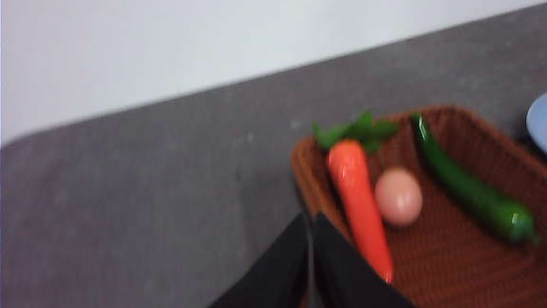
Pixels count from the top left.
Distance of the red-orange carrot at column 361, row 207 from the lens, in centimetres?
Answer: 37.4 centimetres
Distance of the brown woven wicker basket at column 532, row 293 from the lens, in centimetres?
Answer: 32.1 centimetres
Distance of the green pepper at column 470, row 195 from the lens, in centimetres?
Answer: 38.3 centimetres
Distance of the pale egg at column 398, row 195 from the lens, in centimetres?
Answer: 38.0 centimetres
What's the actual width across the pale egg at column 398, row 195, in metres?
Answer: 0.042 metres
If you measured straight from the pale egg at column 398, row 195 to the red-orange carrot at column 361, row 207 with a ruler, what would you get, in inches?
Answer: 1.4 inches
